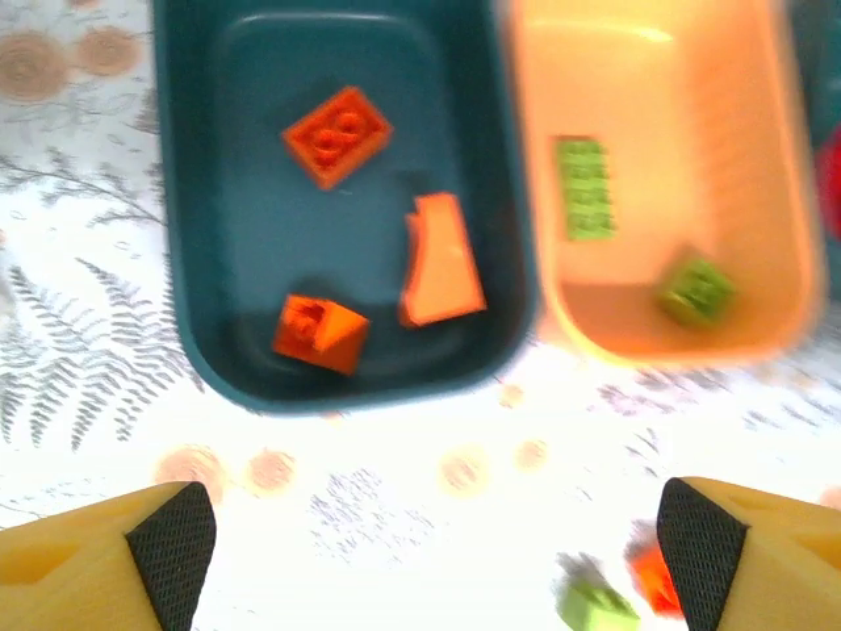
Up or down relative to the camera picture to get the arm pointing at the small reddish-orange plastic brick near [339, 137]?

up

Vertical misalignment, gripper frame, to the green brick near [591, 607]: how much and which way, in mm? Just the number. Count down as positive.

+182

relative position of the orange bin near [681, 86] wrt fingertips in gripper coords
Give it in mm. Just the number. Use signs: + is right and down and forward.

(+174, -62, +316)

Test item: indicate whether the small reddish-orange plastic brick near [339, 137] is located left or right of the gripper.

left

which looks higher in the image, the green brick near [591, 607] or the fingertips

the fingertips

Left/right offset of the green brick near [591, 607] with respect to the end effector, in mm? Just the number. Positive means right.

+85

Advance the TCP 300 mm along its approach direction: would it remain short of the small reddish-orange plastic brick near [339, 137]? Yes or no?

no

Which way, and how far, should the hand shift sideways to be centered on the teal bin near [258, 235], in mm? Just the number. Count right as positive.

-95

